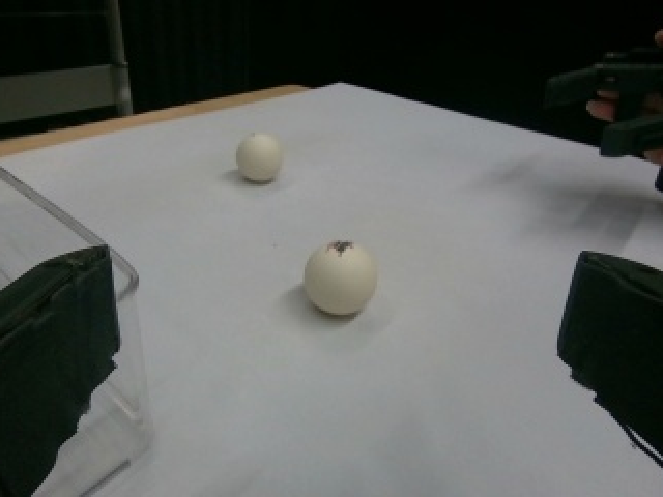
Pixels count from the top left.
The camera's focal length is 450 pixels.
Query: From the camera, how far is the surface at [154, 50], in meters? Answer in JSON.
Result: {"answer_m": 2.182}
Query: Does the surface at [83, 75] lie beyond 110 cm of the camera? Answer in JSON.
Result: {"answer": true}
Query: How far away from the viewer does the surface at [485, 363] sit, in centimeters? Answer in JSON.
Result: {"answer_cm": 23.5}
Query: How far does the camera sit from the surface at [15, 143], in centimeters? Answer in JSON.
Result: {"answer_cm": 42.8}
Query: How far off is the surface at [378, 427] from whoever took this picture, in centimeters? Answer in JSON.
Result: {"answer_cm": 19.4}
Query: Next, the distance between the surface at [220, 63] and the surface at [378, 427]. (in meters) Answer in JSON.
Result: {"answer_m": 2.678}
